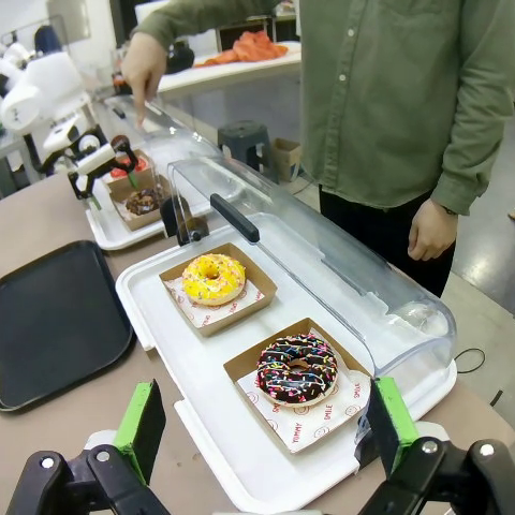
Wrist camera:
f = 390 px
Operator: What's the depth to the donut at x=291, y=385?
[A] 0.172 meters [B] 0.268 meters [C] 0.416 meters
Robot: C
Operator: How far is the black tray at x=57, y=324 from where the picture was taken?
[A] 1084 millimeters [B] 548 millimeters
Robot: B
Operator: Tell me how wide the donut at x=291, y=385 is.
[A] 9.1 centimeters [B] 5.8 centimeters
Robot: A
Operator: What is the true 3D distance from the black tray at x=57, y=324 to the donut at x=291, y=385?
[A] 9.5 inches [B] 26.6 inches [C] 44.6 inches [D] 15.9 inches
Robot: D
